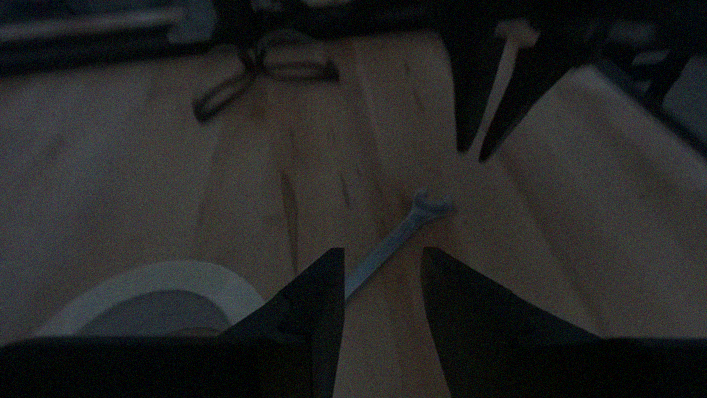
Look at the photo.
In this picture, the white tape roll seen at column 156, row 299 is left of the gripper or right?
To bring the tool in line with the white tape roll seen at column 156, row 299, nudge it left.
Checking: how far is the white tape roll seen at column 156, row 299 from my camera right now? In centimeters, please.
The camera is separated from the white tape roll seen at column 156, row 299 by 16.7 centimetres.
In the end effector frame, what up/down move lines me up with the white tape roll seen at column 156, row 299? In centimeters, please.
On the wrist cam picture, the white tape roll seen at column 156, row 299 is away from where the fingers aim, vertically, by 4.5 centimetres down.
